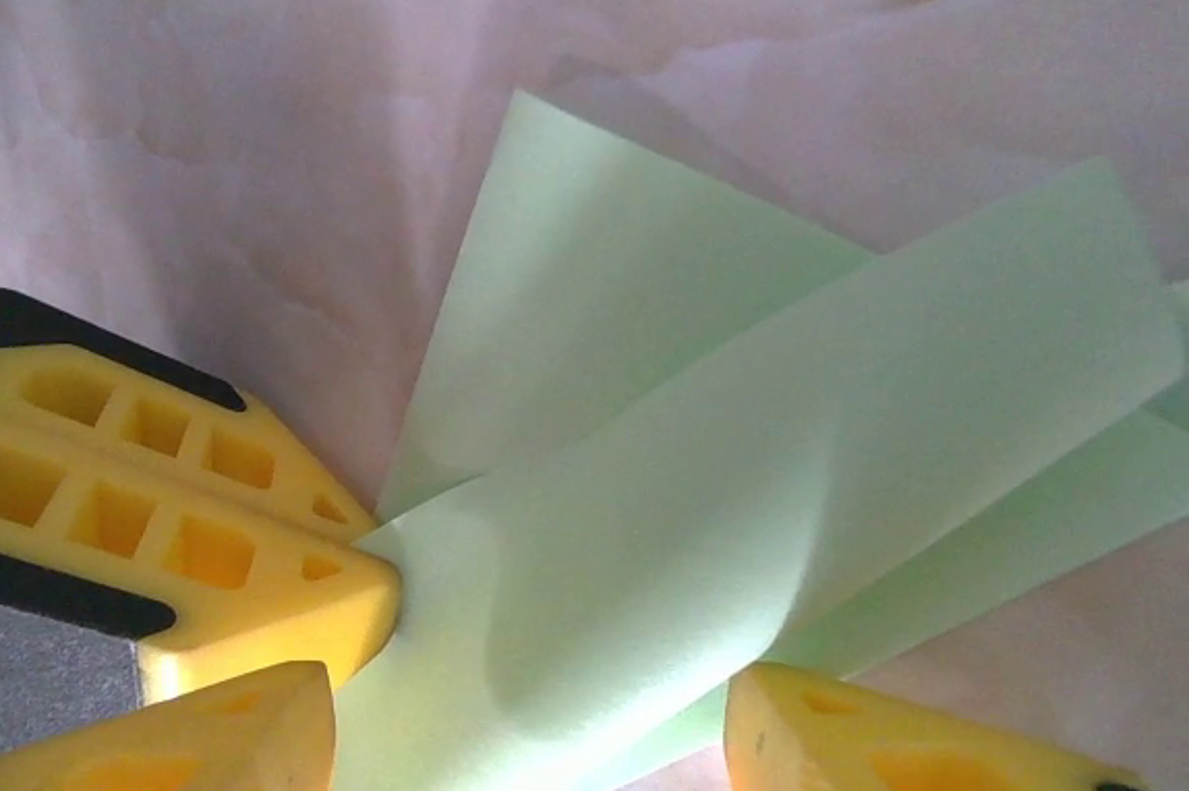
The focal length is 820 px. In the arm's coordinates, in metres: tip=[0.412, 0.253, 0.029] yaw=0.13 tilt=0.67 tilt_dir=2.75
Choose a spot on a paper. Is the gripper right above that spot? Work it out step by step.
Paper: at (593, 582)
Going straight down, the gripper lands at: (547, 692)
Gap right in the picture ≈ 0.005 m
Gap up in the picture ≈ 0.014 m
Picture right, in the arm's axes = (cos(yaw), sin(yaw)) = (cos(0.13), sin(0.13)) = (0.992, 0.130)
Picture up, in the arm's axes = (-sin(yaw), cos(yaw)) = (-0.130, 0.992)
Move = gap right * picture right + gap up * picture up = 0.005 * (0.992, 0.130) + 0.014 * (-0.130, 0.992) = (0.003, 0.015) m
Goal = tip + move = (0.412, 0.253) + (0.003, 0.015) = (0.415, 0.268) m
Length of the move = sqrt(0.003^2 + 0.015^2) = 0.015 m
Lined up (within 0.02 m)? 0.015 < 0.02, so yes
